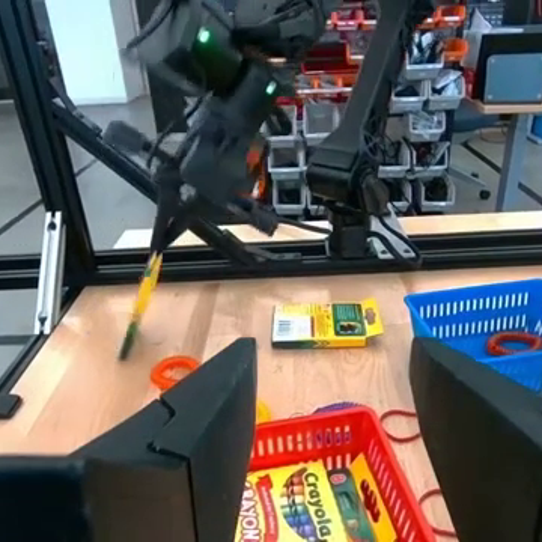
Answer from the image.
(1) To withdraw sideways from the blue plastic basket located at column 458, row 315, should the gripper move to the left or to the right?
Solution: Left
(2) Taking the blue plastic basket located at column 458, row 315 as the reference point, is the red basket located at column 334, row 435 to the right or to the left in the picture?
Solution: Left
(3) To put the blue plastic basket located at column 458, row 315 at the red basket located at column 334, row 435, which way in the frame must it move? Answer with up or down.
Solution: Down
